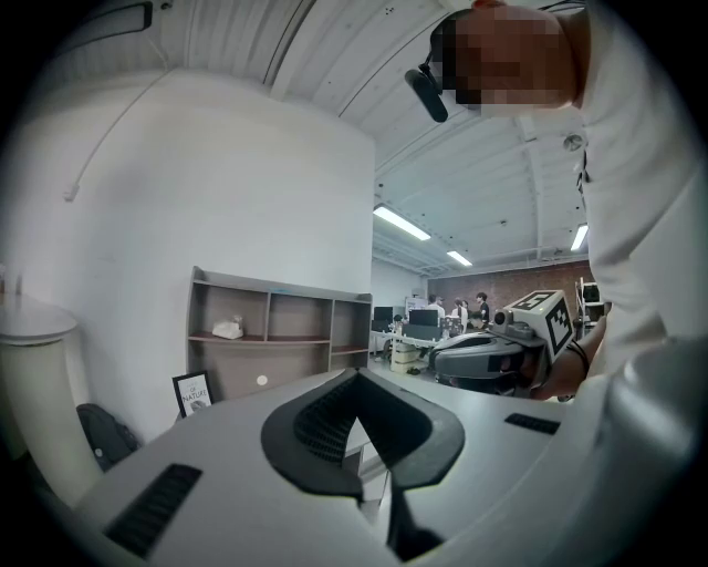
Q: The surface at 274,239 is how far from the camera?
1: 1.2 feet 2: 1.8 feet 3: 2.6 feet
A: 3: 2.6 feet
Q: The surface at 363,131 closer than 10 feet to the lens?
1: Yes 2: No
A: 1: Yes
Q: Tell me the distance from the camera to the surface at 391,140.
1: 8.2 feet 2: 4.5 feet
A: 2: 4.5 feet
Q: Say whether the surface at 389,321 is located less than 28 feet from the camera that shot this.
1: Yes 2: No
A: 1: Yes
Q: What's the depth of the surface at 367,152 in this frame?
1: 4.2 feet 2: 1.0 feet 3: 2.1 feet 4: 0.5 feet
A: 1: 4.2 feet
